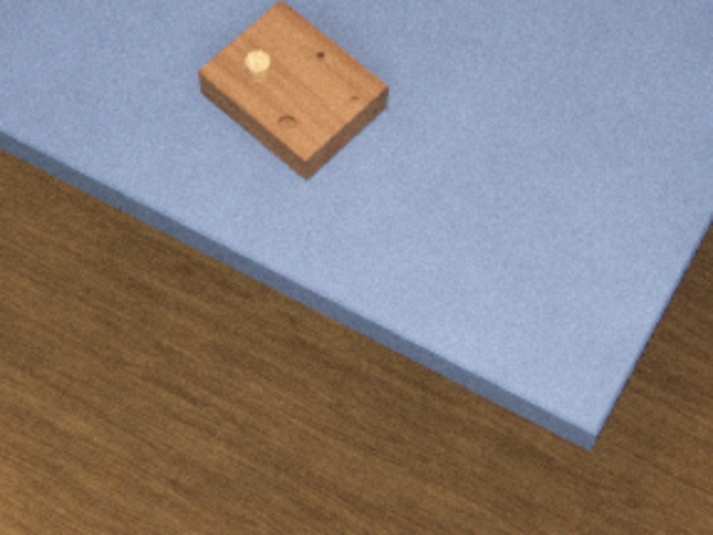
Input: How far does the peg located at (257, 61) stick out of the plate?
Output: 1.2 cm
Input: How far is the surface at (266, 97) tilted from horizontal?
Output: 0 deg
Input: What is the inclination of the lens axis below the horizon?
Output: 64 deg
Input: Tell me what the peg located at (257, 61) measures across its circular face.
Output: 1.4 cm
